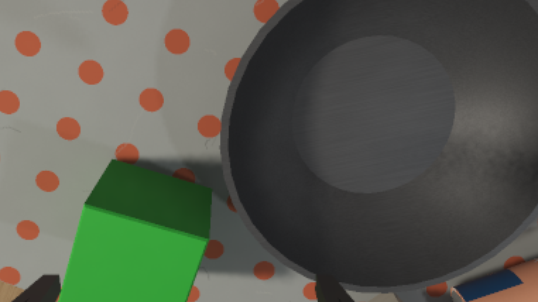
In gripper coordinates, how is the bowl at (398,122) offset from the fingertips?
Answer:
right by 8.4 centimeters; up by 1.5 centimeters; forward by 9.5 centimeters
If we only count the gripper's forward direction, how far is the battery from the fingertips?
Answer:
7.2 centimeters
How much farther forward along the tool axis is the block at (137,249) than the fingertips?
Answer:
5.1 centimeters
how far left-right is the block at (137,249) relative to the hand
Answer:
left by 2.3 centimeters
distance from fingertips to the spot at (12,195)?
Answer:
13.4 centimeters
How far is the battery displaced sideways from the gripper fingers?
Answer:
right by 14.5 centimeters
